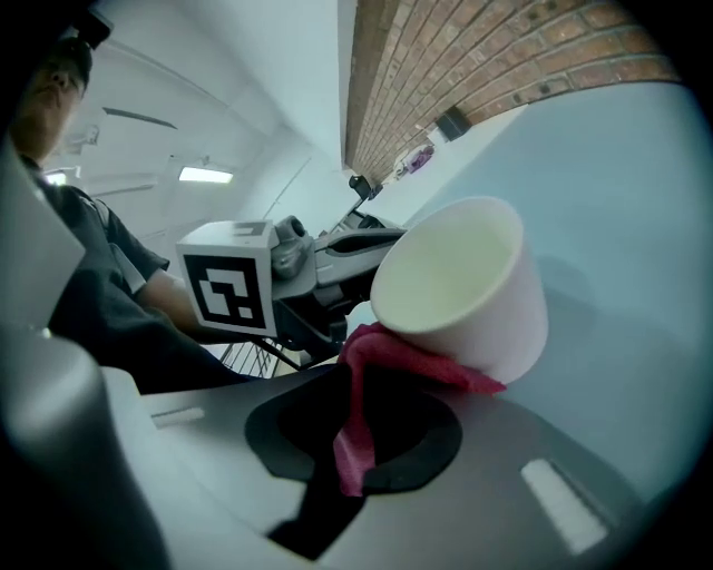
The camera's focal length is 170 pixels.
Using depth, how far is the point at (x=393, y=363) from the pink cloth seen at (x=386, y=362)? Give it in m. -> 0.005 meters
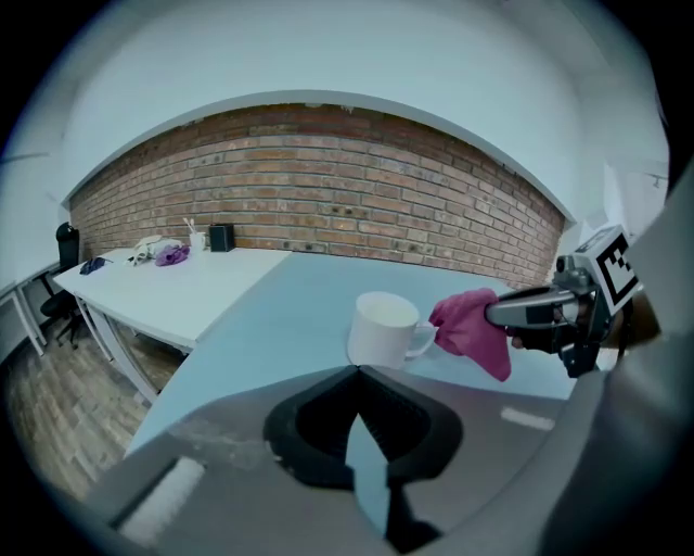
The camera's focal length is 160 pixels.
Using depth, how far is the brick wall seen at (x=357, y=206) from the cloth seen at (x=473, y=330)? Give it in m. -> 0.621 meters
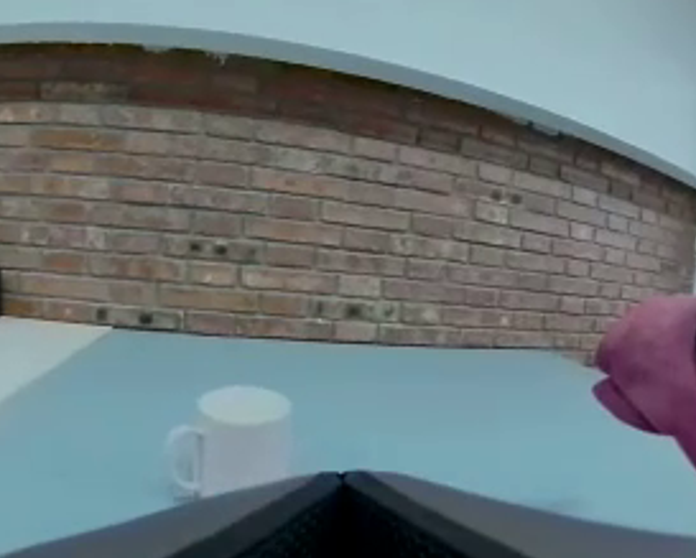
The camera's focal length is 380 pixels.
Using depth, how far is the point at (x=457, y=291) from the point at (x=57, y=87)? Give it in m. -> 1.070 meters
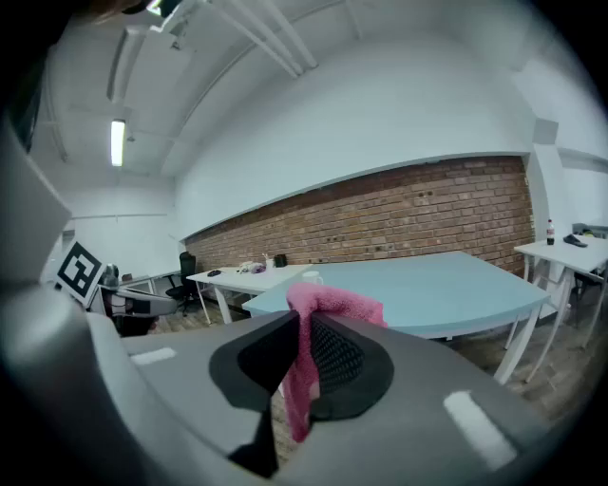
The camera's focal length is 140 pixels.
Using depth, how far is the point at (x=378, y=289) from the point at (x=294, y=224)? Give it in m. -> 0.943 meters
